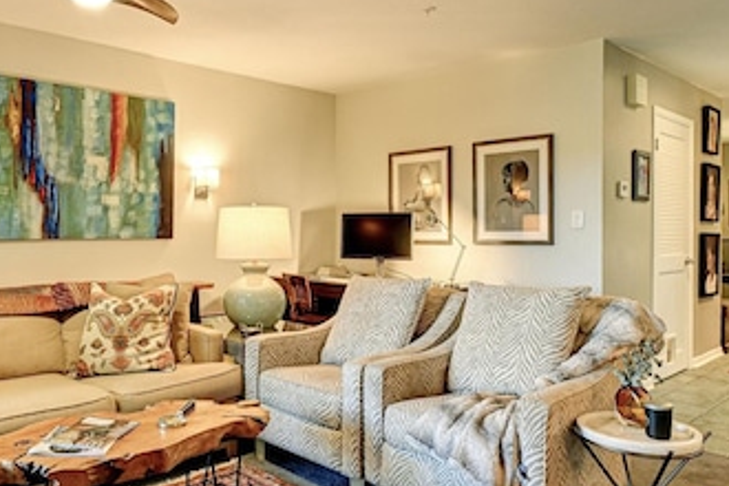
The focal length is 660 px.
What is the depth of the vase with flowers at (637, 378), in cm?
223.0
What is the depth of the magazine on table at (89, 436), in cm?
223.8
